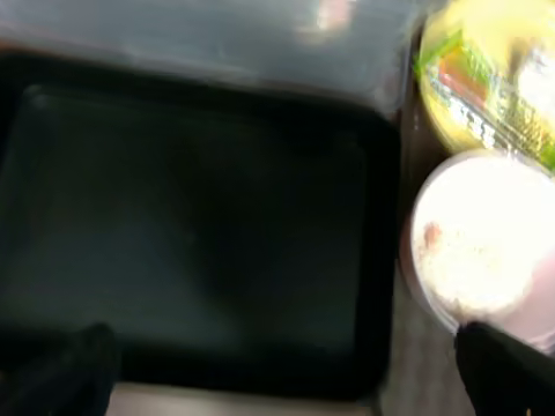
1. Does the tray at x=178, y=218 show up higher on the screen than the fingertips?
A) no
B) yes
B
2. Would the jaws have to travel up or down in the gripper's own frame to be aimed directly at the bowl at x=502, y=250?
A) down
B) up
A
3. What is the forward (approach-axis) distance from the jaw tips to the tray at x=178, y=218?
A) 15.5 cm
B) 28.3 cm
A
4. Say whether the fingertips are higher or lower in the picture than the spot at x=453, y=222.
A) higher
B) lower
B
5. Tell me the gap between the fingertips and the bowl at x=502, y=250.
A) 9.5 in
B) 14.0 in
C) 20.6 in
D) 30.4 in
A
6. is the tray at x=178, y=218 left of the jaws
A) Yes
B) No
A
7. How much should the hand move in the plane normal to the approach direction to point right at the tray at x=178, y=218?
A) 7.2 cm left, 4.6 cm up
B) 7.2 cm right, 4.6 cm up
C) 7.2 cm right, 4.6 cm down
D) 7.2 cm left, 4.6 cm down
D
